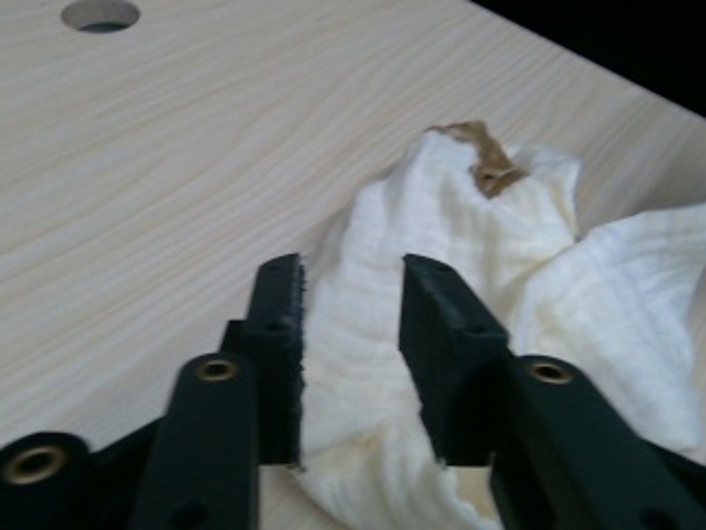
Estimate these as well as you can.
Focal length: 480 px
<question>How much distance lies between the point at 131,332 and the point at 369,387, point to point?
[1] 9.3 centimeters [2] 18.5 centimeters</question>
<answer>1</answer>
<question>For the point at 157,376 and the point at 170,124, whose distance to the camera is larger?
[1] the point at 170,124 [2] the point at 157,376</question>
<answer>1</answer>
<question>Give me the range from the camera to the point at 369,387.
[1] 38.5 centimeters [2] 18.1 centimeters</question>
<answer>2</answer>
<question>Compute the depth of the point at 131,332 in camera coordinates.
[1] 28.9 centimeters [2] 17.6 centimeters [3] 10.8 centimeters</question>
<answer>2</answer>
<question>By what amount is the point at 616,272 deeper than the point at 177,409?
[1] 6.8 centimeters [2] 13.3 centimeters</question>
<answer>2</answer>
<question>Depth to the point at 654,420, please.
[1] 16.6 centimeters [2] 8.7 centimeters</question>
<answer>1</answer>
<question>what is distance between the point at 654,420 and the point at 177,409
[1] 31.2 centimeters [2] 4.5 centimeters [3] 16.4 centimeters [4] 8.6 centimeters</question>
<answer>3</answer>
